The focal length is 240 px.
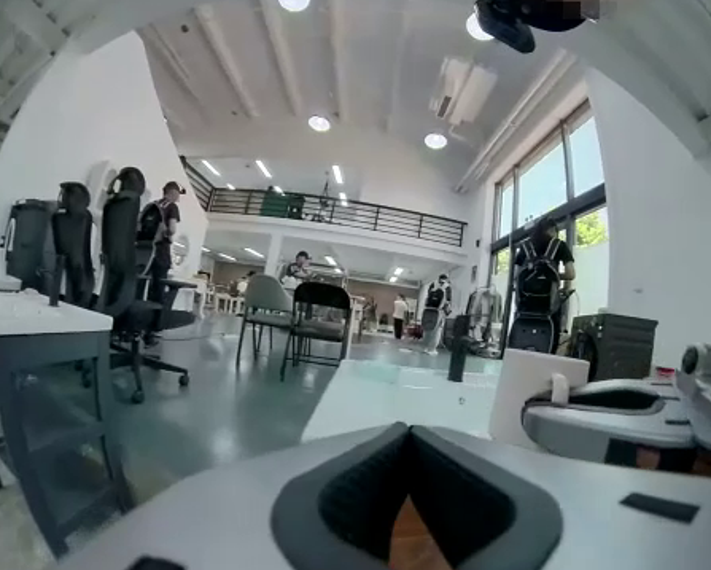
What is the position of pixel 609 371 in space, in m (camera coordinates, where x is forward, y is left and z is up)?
(0.983, -1.685, -0.556)

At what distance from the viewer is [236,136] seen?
6262 millimetres

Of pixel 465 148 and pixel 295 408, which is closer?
pixel 295 408

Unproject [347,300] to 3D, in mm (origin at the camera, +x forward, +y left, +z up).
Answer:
(1804, 61, -112)

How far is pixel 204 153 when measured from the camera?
631.7cm

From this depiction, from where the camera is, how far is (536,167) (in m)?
3.79

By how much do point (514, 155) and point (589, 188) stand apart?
226.9 cm

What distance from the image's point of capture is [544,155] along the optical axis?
354.7 centimetres

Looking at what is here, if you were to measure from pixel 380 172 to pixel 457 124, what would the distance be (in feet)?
7.57

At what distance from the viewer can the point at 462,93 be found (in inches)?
150.46

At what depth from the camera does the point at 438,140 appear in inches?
201.38

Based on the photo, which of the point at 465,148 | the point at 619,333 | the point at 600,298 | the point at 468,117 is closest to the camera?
the point at 619,333

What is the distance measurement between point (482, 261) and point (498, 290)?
834 mm

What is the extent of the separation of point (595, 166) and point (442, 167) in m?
4.33

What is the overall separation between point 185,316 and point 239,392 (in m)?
0.57

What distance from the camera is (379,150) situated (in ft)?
20.57

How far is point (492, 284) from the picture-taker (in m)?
5.07

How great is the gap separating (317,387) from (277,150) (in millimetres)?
6672

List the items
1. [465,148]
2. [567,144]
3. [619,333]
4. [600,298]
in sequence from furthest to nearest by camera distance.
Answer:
[465,148], [567,144], [600,298], [619,333]

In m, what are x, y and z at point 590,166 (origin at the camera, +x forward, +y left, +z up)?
(2.342, -3.325, 1.912)

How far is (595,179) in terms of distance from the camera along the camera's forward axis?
2256 millimetres

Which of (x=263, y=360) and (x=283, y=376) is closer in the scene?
(x=283, y=376)

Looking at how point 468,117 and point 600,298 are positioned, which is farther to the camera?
point 468,117
